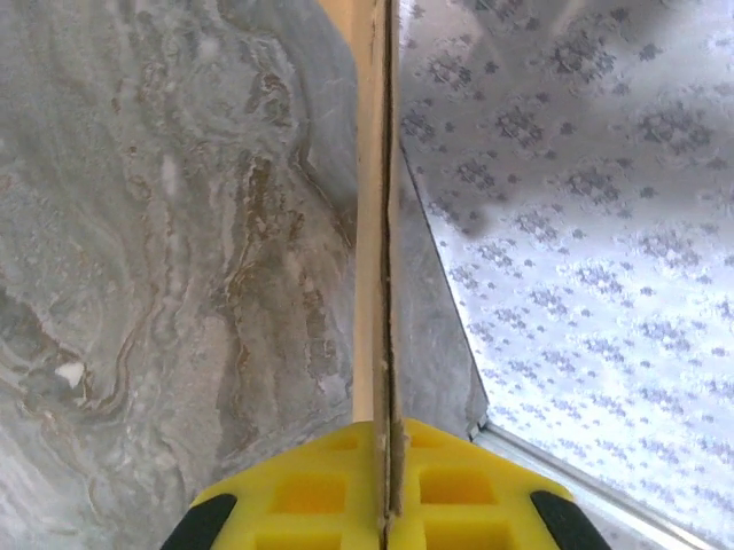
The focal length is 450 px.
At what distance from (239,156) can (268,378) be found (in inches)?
9.40

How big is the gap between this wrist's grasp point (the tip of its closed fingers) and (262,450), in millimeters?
471

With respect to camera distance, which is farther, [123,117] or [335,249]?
[335,249]

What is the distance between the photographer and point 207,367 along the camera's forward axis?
0.443 m

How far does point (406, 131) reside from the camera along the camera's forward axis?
52.9 cm

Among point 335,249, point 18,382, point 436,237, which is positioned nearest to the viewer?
point 18,382

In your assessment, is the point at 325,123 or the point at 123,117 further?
the point at 325,123

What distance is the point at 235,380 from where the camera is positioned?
18.48 inches

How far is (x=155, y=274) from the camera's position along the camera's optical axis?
1.274 feet

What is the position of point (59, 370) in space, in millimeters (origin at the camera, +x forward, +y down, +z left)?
(355, 76, 250)

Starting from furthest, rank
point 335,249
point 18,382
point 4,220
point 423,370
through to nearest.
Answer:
point 423,370 > point 335,249 > point 18,382 > point 4,220

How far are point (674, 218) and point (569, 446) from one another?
1.703ft

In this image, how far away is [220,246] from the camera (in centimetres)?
42.3

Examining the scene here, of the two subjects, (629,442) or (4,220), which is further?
(629,442)

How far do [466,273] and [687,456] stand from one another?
365 mm

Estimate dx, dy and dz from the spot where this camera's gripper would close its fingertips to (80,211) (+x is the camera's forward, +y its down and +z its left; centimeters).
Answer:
(24.6, -8.4, 22.3)

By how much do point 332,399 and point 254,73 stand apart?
1.253ft

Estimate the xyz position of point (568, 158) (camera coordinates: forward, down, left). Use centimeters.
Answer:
(40.9, -10.7, -17.9)

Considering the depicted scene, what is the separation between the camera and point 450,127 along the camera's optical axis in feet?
1.577

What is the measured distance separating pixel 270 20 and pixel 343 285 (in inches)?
11.20

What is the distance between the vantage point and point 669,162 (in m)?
0.350

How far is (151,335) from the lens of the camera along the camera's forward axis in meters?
0.399

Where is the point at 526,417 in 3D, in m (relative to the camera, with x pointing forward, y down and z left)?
(0.800, 0.254, -0.276)

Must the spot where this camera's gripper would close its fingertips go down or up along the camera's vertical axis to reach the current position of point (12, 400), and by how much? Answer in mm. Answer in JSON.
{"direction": "down", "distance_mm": 60}

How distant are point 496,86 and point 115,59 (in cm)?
31.5

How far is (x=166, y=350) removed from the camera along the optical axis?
16.19 inches

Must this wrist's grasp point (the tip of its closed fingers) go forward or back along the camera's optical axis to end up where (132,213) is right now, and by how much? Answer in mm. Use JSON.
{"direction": "forward", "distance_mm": 272}
